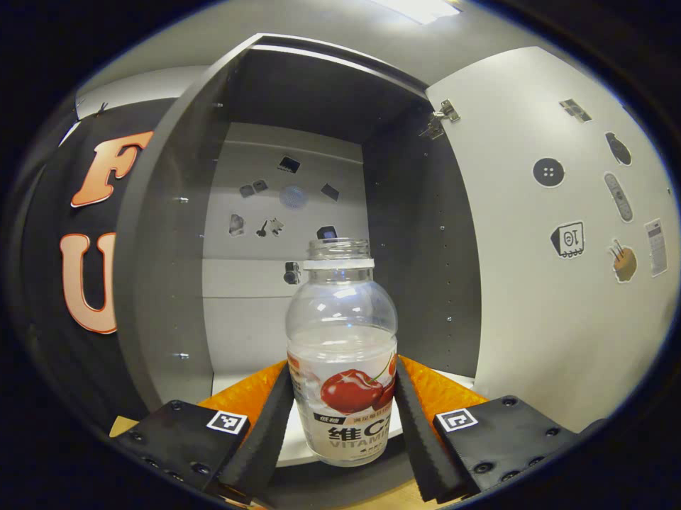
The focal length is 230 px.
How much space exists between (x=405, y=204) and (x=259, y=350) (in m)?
0.583

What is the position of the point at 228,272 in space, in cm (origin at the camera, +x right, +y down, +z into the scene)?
(-27.7, 4.9, 51.4)

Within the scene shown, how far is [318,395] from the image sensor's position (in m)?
0.093

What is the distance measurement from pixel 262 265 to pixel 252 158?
36.2 centimetres

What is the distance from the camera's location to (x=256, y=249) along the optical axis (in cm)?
56.2

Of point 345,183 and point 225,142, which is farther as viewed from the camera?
point 345,183

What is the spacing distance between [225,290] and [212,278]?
0.045 m

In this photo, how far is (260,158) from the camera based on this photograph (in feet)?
1.954

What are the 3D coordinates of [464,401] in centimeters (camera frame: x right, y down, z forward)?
(5.7, 7.5, 7.1)

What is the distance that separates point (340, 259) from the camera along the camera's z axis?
4.57 inches

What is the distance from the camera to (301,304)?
0.113 meters

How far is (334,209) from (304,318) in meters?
0.633

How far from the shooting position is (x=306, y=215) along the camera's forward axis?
0.654 meters

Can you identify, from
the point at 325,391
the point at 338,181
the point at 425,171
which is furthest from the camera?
the point at 338,181

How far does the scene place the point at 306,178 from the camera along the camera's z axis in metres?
0.670

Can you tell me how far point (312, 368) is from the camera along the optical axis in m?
0.094

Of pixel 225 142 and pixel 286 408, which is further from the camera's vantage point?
pixel 225 142

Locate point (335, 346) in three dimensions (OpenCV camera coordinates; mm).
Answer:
(-3, 48, 98)

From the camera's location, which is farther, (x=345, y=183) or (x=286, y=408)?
(x=345, y=183)

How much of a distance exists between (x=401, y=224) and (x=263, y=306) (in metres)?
0.432

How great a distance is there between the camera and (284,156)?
639 millimetres

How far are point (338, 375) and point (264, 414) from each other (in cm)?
4.0

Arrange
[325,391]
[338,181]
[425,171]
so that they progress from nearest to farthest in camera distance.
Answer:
[325,391] < [425,171] < [338,181]
